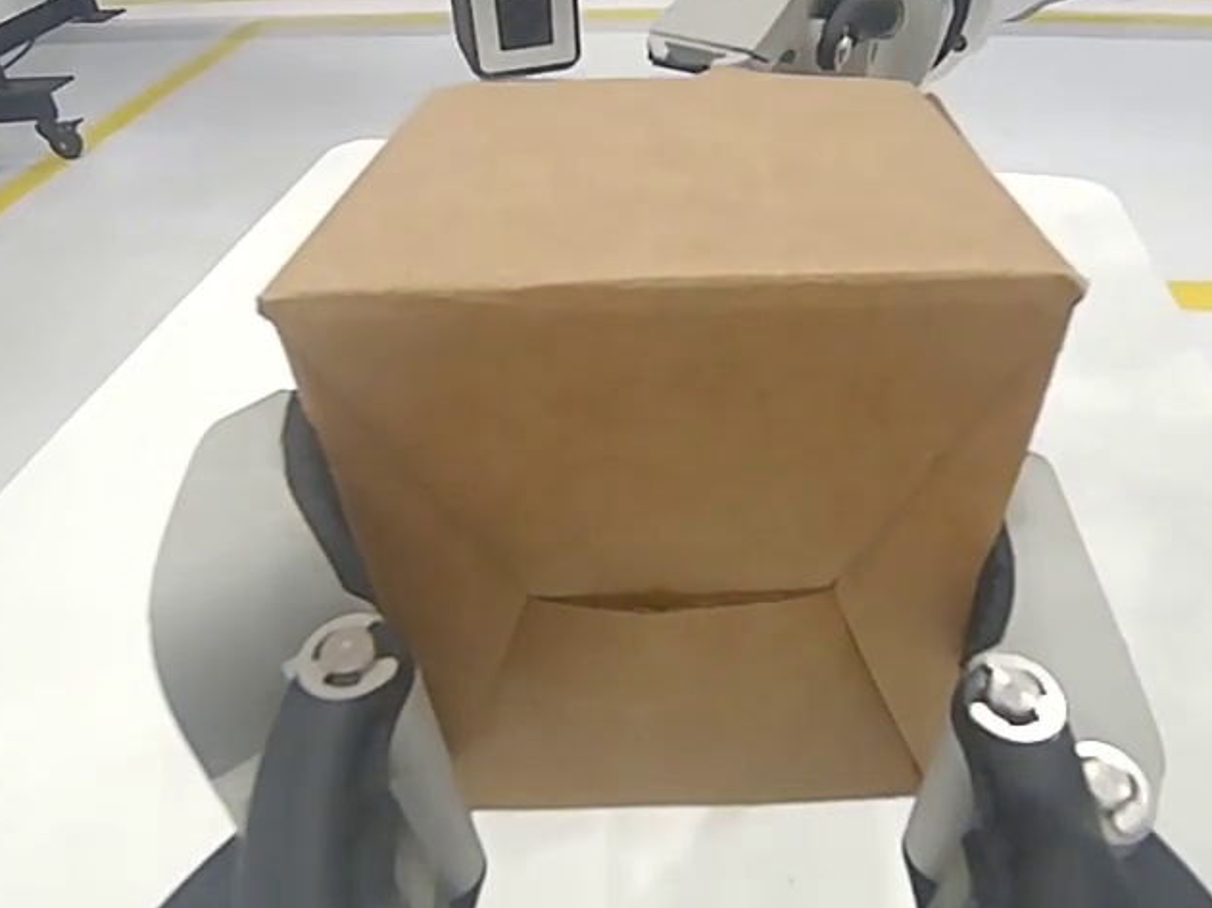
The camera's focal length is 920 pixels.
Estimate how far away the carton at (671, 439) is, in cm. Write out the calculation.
Real size ≈ 7.6 cm
Endpoints: (323, 450), (1032, 429)
Size in pixels = √((1032 − 323)² + (450 − 429)²) = 709 px
Depth = focal length × real size ÷ size in pixels = 920 × 7.6 ÷ 709 = 9.9 cm
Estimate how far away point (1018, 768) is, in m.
0.082
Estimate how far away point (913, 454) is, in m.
0.099
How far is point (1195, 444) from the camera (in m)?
0.449
